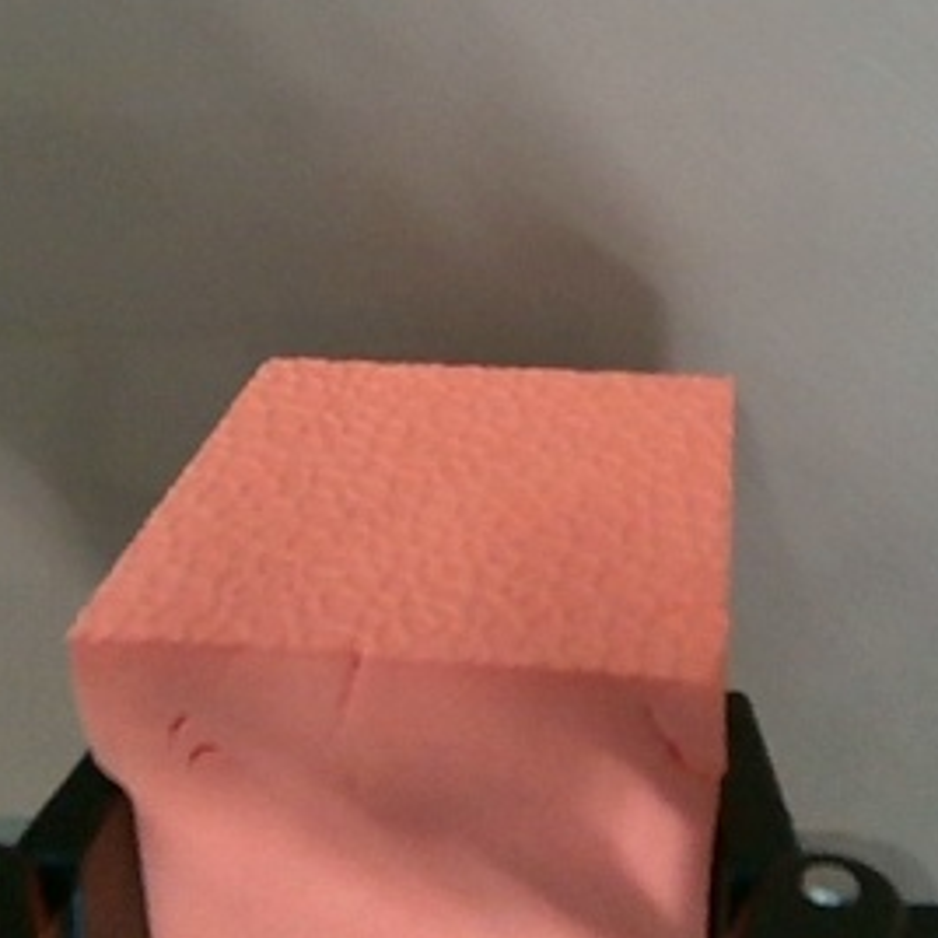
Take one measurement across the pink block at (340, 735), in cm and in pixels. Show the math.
Physical size ~ 5.5 cm
Edge pixels: (89, 735), (719, 735)
Size in pixels = 719 - 89 = 630 px
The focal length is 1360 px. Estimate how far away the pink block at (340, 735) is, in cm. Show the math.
Depth = focal length * physical size / size in pixels = 1360 * 5.5 / 630 = 11.9 cm
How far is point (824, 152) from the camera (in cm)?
16.8
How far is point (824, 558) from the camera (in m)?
0.189
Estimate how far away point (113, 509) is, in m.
0.200
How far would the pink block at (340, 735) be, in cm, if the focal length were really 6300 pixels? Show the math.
Depth = focal length * physical size / size in pixels = 6300 * 5.5 / 630 = 55.0 cm
